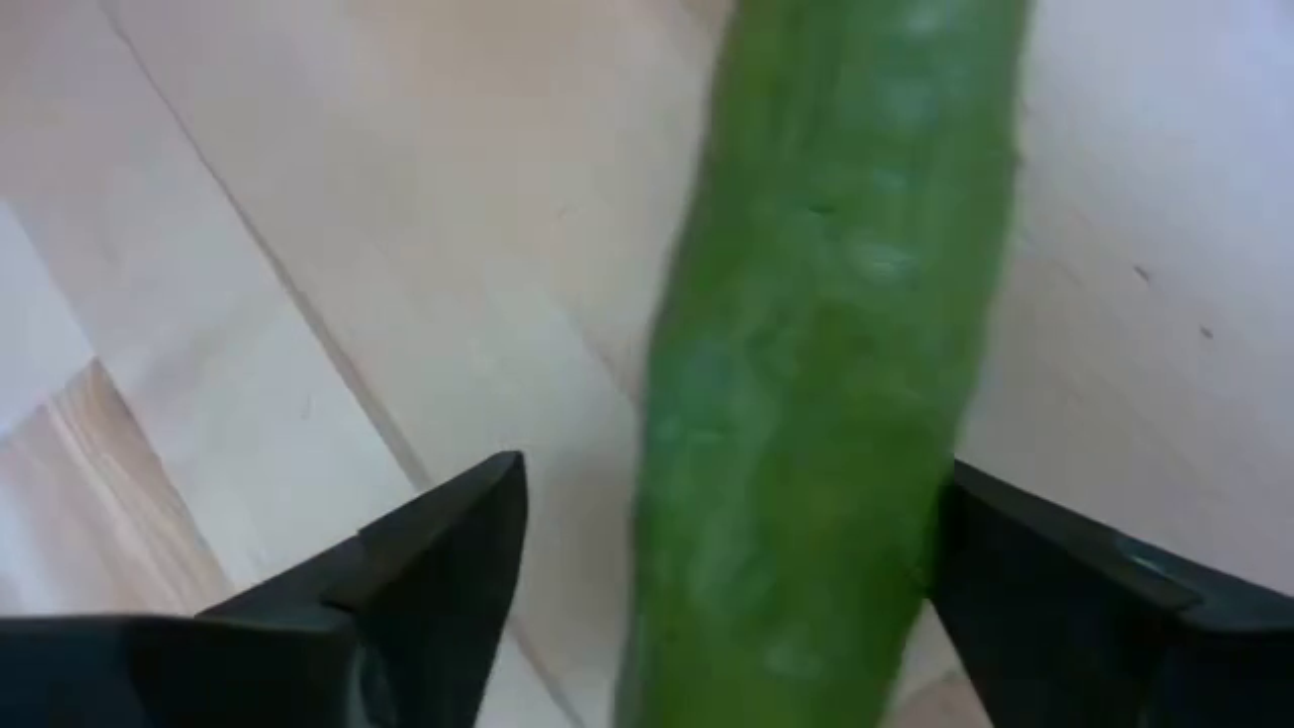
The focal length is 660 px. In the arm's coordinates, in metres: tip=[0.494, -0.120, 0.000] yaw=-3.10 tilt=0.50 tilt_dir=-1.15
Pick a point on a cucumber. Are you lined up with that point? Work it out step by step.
Cucumber: pixel (829, 365)
Going straight down, the gripper lands at: (714, 485)
Offset right in the picture ~ 0.018 m
Offset up in the picture ~ 0.017 m
Picture right, in the arm's axes = (cos(yaw), sin(yaw)) = (cos(-3.10), sin(-3.10)) = (-0.999, -0.042)
Picture up, in the arm's axes = (-sin(yaw), cos(yaw)) = (0.042, -0.999)
Move = offset right * picture right + offset up * picture up = 0.018 * (-0.999, -0.042) + 0.017 * (0.042, -0.999) = (-0.017, -0.018) m
Goal = tip + move = (0.494, -0.120) + (-0.017, -0.018) = (0.477, -0.138) m
Distance to move = sqrt((-0.017)**2 + (-0.018)**2) = 0.025 m
Lined up (within 0.02 m)? 0.025 >= 0.02, so no
